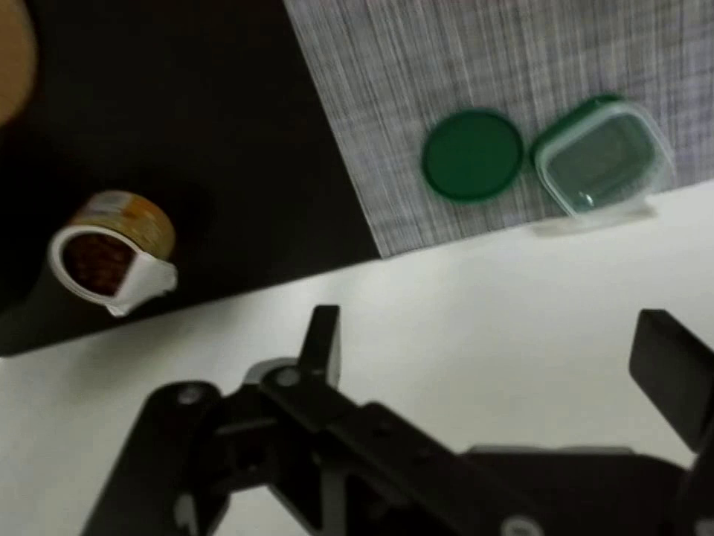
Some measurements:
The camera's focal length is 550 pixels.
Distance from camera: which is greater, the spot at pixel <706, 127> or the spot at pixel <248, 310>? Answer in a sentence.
Seen from the camera, of the spot at pixel <706, 127> and the spot at pixel <248, 310> the further one is the spot at pixel <248, 310>.

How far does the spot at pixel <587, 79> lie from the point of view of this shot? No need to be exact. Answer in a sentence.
By my estimate, the spot at pixel <587, 79> is 0.42 m from the camera.

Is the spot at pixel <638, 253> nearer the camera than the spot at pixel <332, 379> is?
No

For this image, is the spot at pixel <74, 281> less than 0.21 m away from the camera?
No

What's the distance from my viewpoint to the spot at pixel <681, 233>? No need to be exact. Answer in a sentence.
The spot at pixel <681, 233> appears at a camera distance of 0.45 m.

